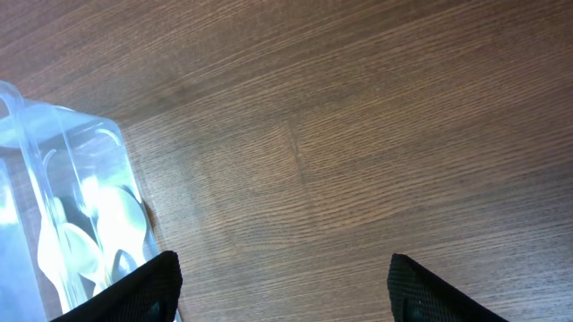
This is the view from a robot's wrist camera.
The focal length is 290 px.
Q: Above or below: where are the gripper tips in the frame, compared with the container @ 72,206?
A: below
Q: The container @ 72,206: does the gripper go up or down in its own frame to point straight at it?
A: down
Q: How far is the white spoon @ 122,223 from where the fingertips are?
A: about 23.2 cm
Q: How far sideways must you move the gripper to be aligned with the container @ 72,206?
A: 21.2 cm left
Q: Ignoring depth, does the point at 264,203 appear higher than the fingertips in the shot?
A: yes
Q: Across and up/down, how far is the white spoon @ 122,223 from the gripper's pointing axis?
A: 15.2 cm left and 9.4 cm down
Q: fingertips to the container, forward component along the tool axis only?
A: about 17.0 cm
